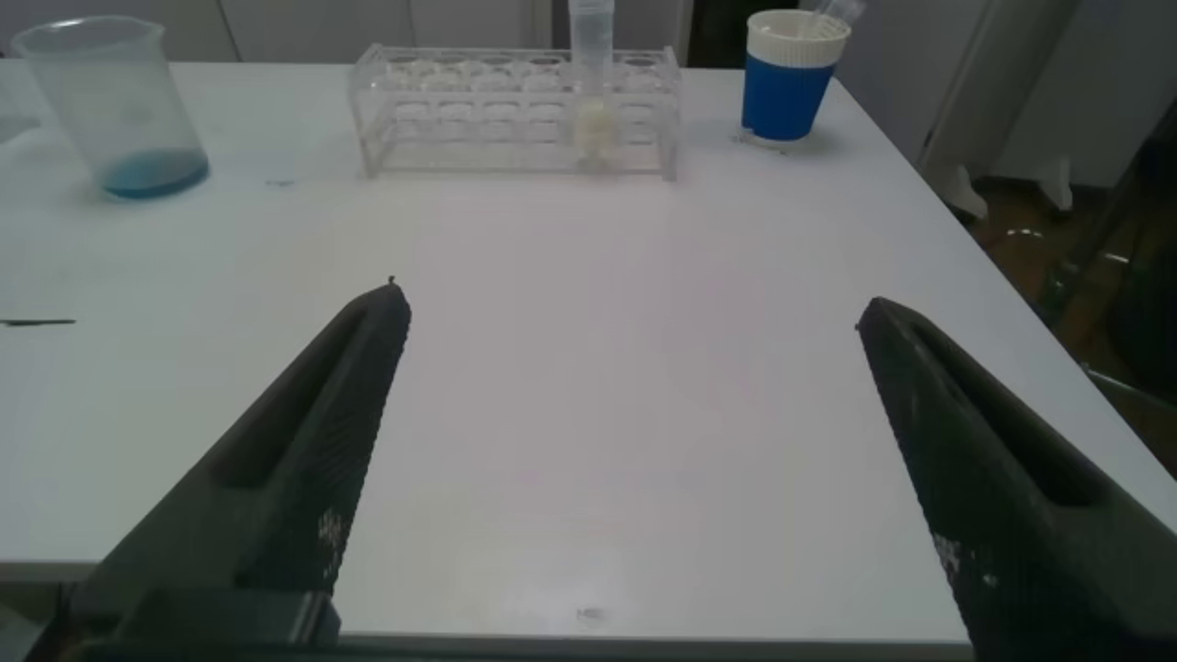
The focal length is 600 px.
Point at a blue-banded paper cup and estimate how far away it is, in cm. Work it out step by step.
Pixel: (795, 54)
Edge pixels: (746, 75), (829, 82)
Size in the image = √((829 − 746)² + (82 − 75)²) = 83 px
Physical size ≈ 6.3 cm
Distance = focal length × physical size ÷ size in the image = 600 × 6.3 ÷ 83 = 45.5 cm
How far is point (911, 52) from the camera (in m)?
1.411
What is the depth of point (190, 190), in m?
0.440
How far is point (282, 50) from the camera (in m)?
1.298
